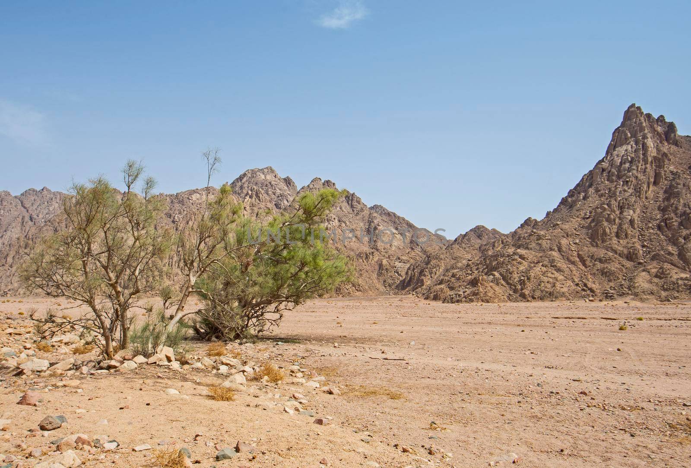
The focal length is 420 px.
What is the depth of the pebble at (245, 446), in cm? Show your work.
Opposite edges: (235, 444), (254, 450)
Actual span: about 23.1 cm
Apparent span = sqrt((254 - 235)^2 + (450 - 444)^2) = 20 px
Depth = focal length * actual span / apparent span = 420 * 23.1 / 20 = 485.1 cm
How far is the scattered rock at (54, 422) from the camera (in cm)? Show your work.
Opposite edges: (38, 426), (66, 419)
Actual span: about 36.3 cm
Apparent span = sqrt((66 - 38)^2 + (426 - 419)^2) = 29 px
Depth = focal length * actual span / apparent span = 420 * 36.3 / 29 = 525.7 cm
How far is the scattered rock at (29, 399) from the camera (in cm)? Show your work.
Opposite edges: (19, 398), (42, 400)
Actual span: about 33.4 cm
Apparent span = sqrt((42 - 19)^2 + (400 - 398)^2) = 23 px
Depth = focal length * actual span / apparent span = 420 * 33.4 / 23 = 609.9 cm
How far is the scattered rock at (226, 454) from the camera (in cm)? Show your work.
Opposite edges: (215, 455), (236, 452)
Actual span: about 23.3 cm
Apparent span = sqrt((236 - 215)^2 + (455 - 452)^2) = 21 px
Depth = focal length * actual span / apparent span = 420 * 23.3 / 21 = 466.0 cm
